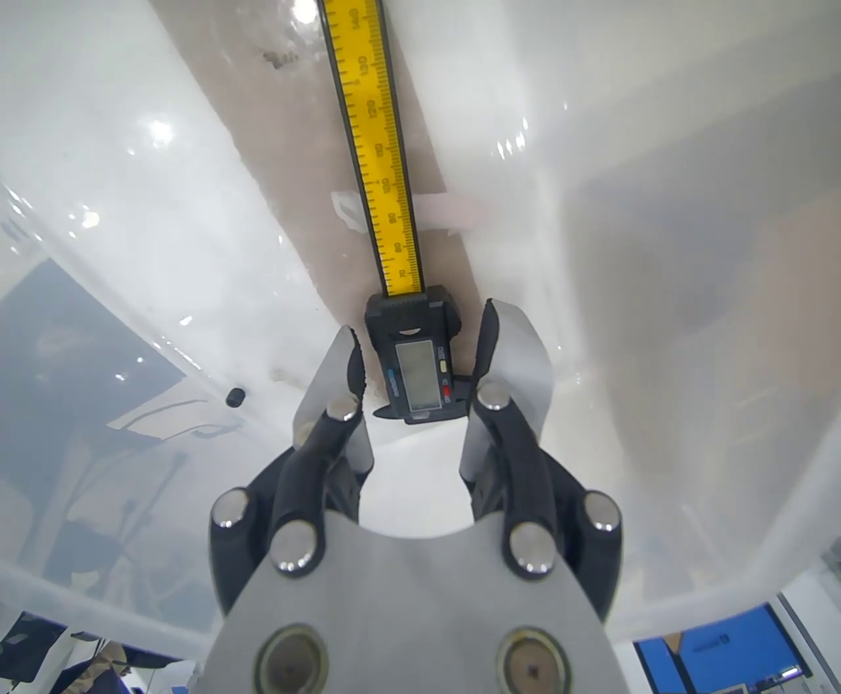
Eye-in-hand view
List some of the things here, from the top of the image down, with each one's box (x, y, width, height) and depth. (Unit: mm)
1. yellow black digital caliper: [318, 0, 152, 424], 115 mm
2. small black cylindrical part: [225, 387, 21, 21], 153 mm

